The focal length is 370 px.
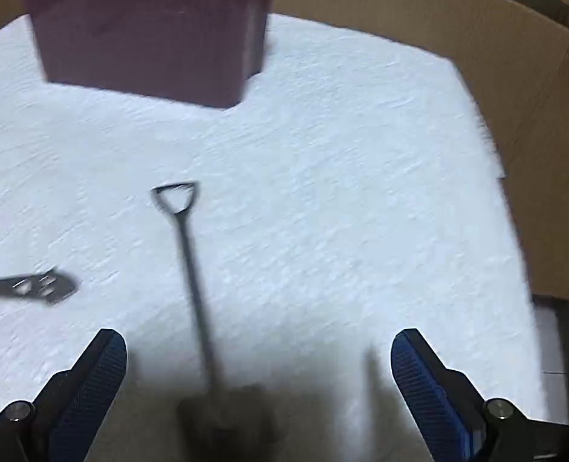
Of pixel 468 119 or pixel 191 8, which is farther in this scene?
pixel 468 119

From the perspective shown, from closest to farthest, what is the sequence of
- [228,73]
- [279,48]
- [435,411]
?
[435,411] → [228,73] → [279,48]

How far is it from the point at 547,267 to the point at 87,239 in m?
0.766

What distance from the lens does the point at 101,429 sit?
109 millimetres

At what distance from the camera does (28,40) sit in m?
0.300

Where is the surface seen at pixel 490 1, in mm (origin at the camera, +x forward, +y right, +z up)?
(299, 227, 244)

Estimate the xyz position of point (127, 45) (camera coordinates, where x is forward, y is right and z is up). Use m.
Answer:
(0.206, -0.100, 0.122)

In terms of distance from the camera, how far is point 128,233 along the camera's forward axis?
165 mm

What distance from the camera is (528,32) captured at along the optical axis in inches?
12.18

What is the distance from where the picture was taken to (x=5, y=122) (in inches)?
8.25

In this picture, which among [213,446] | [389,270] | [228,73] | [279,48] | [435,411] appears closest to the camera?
[435,411]

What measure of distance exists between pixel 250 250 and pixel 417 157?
0.424 feet

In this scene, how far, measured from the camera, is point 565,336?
726 mm

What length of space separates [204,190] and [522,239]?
0.594 m

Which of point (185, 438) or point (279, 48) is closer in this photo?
point (185, 438)

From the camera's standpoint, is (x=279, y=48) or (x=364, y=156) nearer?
(x=364, y=156)

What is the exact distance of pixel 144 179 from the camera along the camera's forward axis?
0.187 meters

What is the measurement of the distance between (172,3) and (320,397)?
8.43 inches

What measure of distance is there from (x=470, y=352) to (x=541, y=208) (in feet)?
1.623

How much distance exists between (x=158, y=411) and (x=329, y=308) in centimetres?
8.0

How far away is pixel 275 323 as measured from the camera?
146 mm

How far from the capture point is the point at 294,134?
224 millimetres

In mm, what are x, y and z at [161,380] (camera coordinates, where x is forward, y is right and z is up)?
(126, -45, -56)
